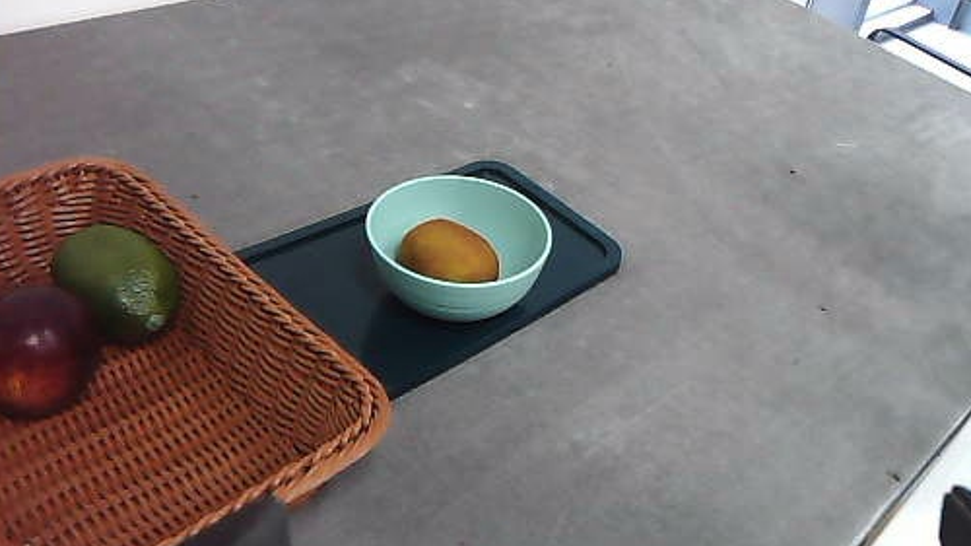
What's the approach-axis offset to the wicker basket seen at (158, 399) from the fingertips? A rough figure will do.
33 cm

By how much, and which way, is the wicker basket off to the side of the gripper? A rough figure will do.
26 cm left

